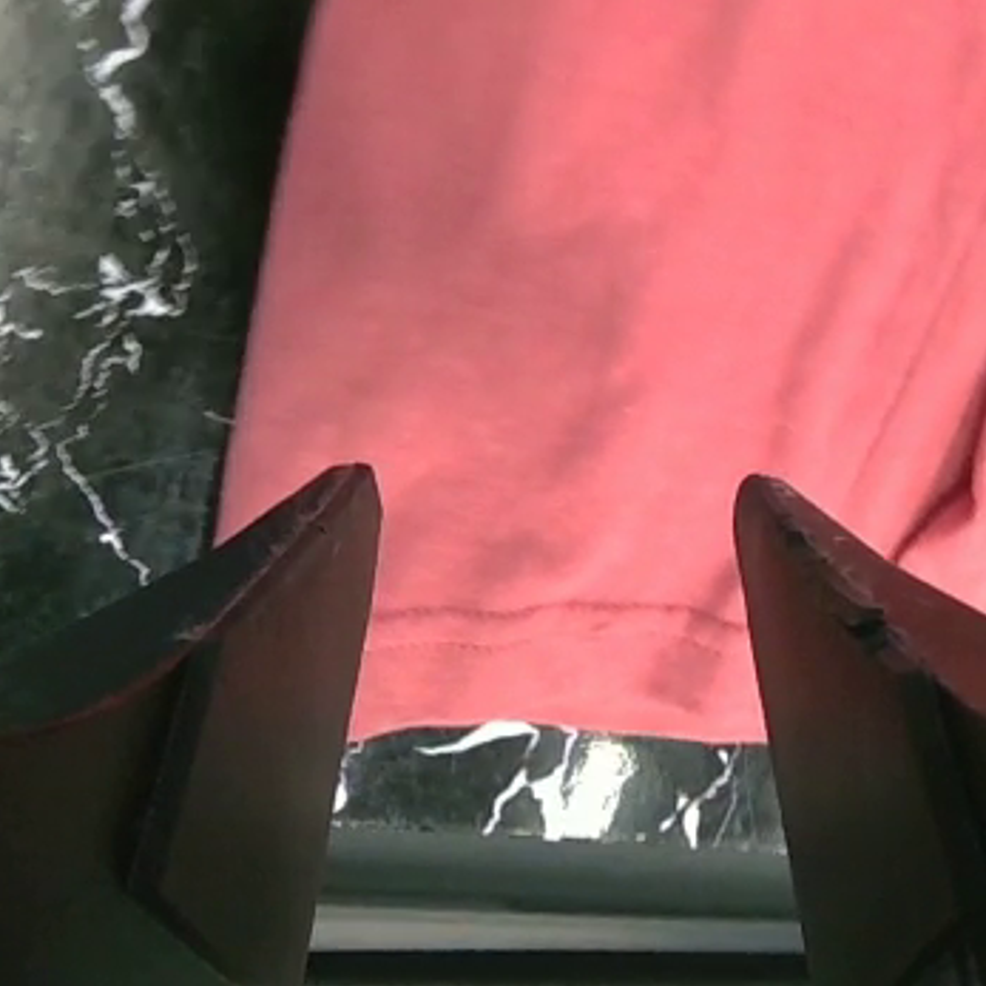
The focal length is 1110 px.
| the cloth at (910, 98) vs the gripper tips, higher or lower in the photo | higher |
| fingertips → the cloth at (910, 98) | 95 millimetres |
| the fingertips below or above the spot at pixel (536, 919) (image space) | above |
